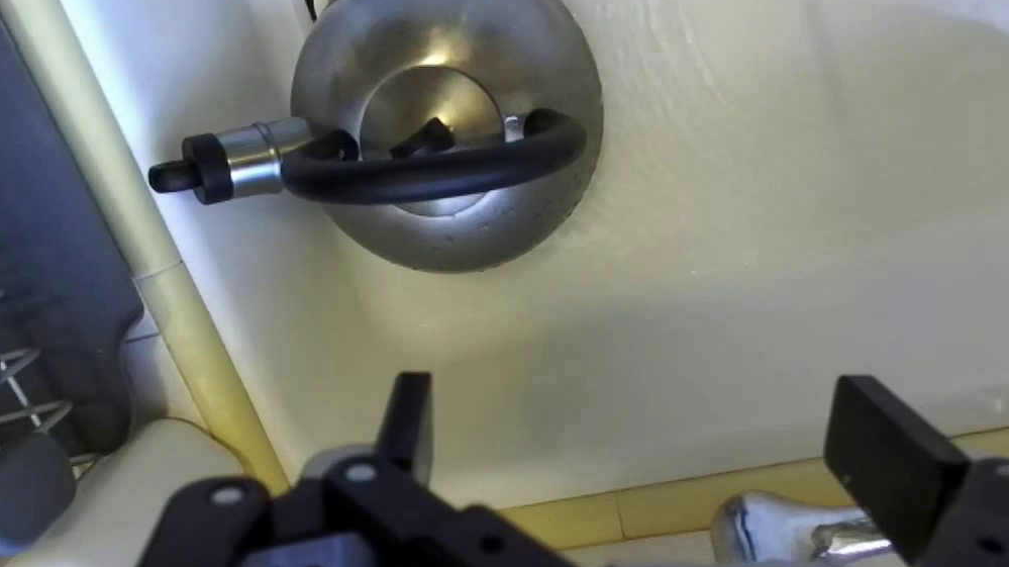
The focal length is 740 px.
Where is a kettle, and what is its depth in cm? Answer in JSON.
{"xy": [440, 133], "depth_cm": 35.6}
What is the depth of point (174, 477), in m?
0.38
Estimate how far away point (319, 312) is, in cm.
49.5
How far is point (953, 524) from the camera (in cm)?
9.5
